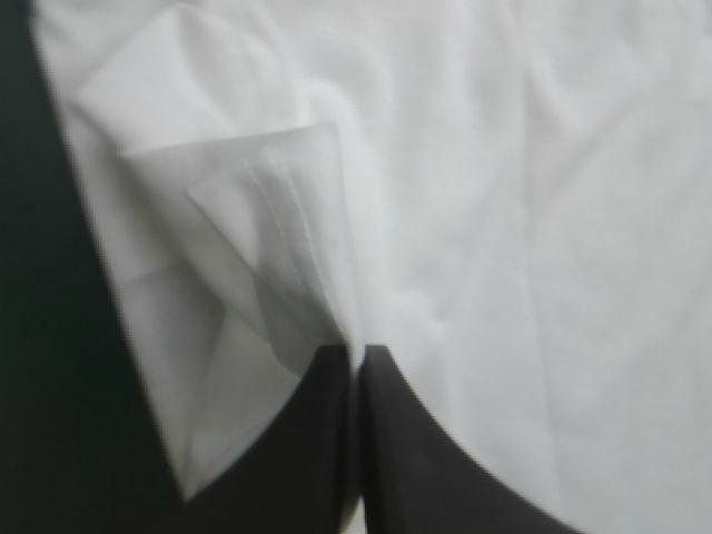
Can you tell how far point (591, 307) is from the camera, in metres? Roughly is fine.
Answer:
Roughly 0.22 metres.
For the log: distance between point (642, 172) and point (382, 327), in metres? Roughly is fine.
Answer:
Roughly 0.13 metres.
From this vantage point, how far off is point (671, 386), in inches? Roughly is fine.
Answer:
Roughly 9 inches.
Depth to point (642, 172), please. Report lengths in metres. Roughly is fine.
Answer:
Roughly 0.22 metres.
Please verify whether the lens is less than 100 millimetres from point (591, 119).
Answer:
No.
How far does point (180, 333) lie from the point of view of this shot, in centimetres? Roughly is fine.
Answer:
Roughly 16 centimetres.
